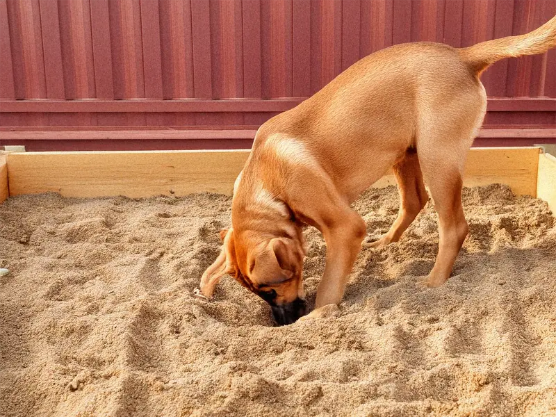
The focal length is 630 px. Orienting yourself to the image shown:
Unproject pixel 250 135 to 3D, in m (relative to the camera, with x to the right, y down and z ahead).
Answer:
(-0.28, -0.75, 6.39)

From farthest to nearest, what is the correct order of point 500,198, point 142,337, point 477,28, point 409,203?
1. point 477,28
2. point 500,198
3. point 409,203
4. point 142,337

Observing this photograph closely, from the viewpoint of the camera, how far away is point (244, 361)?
2826 mm

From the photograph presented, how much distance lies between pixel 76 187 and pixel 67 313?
88.7 inches

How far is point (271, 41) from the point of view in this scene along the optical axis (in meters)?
6.36

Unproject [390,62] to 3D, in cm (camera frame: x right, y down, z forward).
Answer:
(65, -84, 365)

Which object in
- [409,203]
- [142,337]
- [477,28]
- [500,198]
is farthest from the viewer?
[477,28]

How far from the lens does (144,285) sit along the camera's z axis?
3.69 m

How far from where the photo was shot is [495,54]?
355 cm

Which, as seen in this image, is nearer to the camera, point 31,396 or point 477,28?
point 31,396

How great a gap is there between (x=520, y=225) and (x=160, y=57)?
387cm

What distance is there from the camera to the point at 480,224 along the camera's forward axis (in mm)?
4430

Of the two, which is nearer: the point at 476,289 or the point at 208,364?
the point at 208,364

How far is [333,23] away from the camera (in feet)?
20.6

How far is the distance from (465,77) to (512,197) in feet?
6.18

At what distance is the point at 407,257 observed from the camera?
4129mm

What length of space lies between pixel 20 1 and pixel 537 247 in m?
5.36

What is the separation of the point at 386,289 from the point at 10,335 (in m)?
1.99

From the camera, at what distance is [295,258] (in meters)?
3.38

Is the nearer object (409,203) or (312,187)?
(312,187)

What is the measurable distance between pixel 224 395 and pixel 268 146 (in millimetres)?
1601

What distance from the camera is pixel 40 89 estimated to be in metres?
6.51

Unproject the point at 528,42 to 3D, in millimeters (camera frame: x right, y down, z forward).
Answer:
(1397, -928, 3508)
